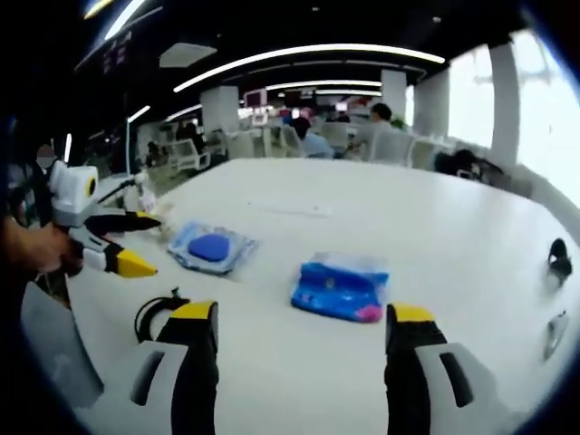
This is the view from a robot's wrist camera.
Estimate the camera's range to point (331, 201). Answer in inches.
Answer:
21.4 inches
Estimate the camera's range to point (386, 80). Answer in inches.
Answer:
153.5 inches
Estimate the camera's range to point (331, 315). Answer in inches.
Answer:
9.3 inches
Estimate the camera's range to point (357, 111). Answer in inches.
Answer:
194.5 inches
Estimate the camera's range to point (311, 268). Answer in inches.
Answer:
10.4 inches
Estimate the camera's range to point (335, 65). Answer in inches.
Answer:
160.7 inches
